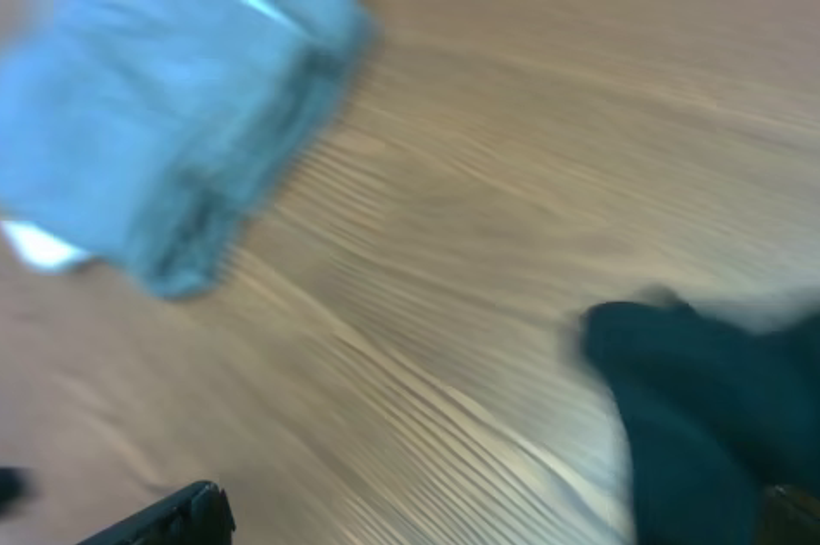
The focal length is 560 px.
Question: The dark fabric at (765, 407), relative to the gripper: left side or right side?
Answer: right

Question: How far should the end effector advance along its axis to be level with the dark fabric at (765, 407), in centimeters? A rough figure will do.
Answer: 14 centimeters

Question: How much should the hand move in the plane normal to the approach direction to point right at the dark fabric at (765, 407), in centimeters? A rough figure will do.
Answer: right by 13 centimeters, down by 8 centimeters

